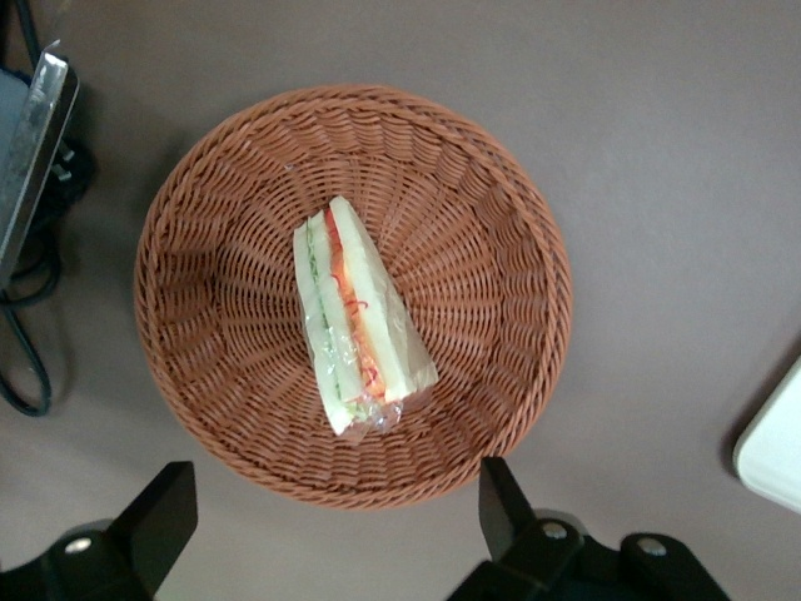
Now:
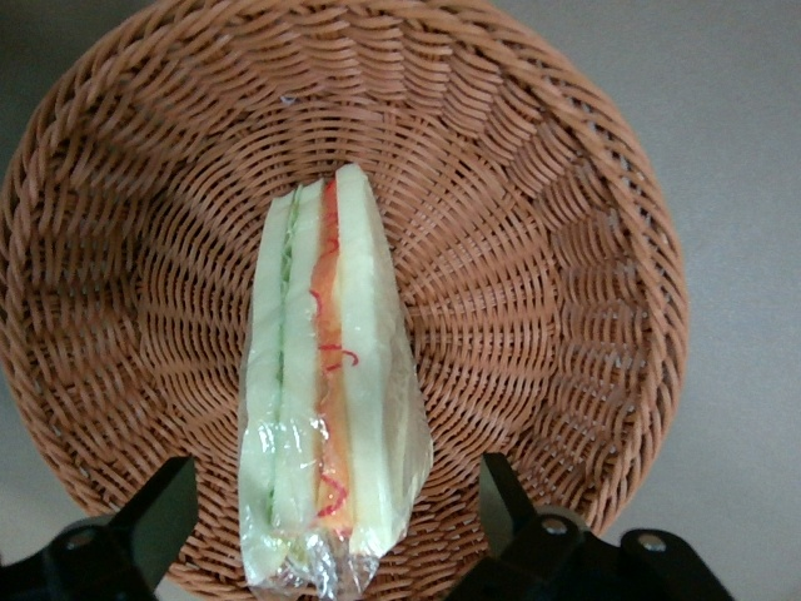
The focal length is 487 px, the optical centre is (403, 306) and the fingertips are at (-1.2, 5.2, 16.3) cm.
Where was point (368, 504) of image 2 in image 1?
[390, 374]
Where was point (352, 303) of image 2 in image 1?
[357, 275]
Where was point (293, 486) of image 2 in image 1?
[348, 378]
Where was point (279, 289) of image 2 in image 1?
[313, 280]
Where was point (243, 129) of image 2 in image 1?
[265, 191]
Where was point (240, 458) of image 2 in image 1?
[309, 377]
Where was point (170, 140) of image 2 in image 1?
[223, 210]
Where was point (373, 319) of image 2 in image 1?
[371, 281]
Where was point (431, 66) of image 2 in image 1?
[370, 128]
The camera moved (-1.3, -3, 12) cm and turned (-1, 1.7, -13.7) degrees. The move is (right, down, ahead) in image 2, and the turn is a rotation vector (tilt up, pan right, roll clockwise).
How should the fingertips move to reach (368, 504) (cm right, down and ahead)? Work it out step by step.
Match in image 1: (390, 374)
Lens distortion: small
Without the rotation = (390, 374) rotated by (1, -1.7, 13.7) degrees = (361, 359)
Disparity in y = 359 - 504 = -145 px
Pixels from centre = 359 - 306 = 53 px
Depth = (focal length * move down - pixels from centre * move ahead) / disparity = (487 * (-3) - 53 * 12) / (-145) = (-1461 - 636) / (-145) = -2097 / (-145) = 14.5 cm
Right of the camera = (x - centre x) * depth / focal length = (368 - 403) * 14.5 / 487 = -1.0 cm
Down from the camera = (y - centre y) * depth / focal length = (504 - 306) * 14.5 / 487 = 5.9 cm
From the fingertips = (right, down, depth) - fingertips = (-1.0, 5.9, 14.5) - (-1.2, 5.2, 16.3) = (0.2, 0.7, -1.8) cm
If I closed now, would that point be between the fingertips? yes
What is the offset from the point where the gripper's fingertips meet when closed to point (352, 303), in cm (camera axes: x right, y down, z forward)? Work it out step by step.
Match in image 1: (357, 275)
Lens distortion: too large to triangulate
Depth by eye ~ 16.9 cm
Right of the camera = (x - centre x) * depth / focal length = (352 - 403) * 16.9 / 487 = -1.8 cm
Down from the camera = (y - centre y) * depth / focal length = (303 - 306) * 16.9 / 487 = -0.1 cm
From the fingertips = (right, down, depth) - fingertips = (-1.8, -0.1, 16.9) - (-1.2, 5.2, 16.3) = (-0.6, -5.3, 0.6) cm
If I closed now, would that point be between the fingertips? no
